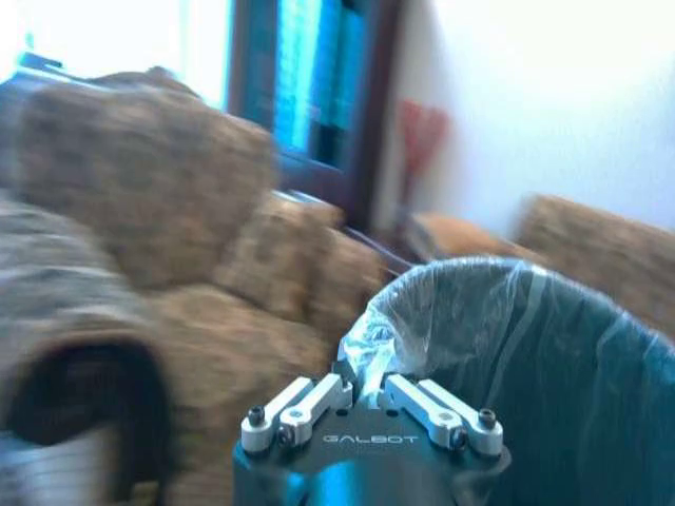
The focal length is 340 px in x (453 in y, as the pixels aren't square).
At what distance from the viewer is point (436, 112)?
2305 millimetres

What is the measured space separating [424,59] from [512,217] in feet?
3.012

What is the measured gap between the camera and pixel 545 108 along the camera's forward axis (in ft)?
6.597

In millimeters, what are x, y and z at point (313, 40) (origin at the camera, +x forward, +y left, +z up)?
(2331, 180, 1097)

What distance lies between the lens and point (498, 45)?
84.29 inches

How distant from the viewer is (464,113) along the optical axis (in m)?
2.283

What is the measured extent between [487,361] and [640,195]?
211.9cm

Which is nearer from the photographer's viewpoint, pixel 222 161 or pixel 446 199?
pixel 222 161

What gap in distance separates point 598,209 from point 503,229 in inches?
19.59

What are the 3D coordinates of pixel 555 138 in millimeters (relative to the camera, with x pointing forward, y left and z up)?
(1989, -1264, 511)

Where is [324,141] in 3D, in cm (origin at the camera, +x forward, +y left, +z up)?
(239.1, 11.1, 59.2)

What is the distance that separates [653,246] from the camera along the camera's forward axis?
158.3cm

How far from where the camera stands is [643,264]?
1.587 m

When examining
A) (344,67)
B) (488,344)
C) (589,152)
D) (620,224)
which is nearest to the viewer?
(488,344)

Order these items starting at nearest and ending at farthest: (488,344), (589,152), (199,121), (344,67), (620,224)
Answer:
(488,344)
(199,121)
(620,224)
(589,152)
(344,67)

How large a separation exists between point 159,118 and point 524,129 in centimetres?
203.2

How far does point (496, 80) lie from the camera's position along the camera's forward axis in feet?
7.082

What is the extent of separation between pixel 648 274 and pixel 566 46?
1.036m

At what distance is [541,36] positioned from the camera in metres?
2.003

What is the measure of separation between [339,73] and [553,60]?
1310 mm

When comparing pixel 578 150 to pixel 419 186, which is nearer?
pixel 578 150

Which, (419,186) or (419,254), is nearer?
(419,254)

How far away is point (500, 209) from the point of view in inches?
85.36
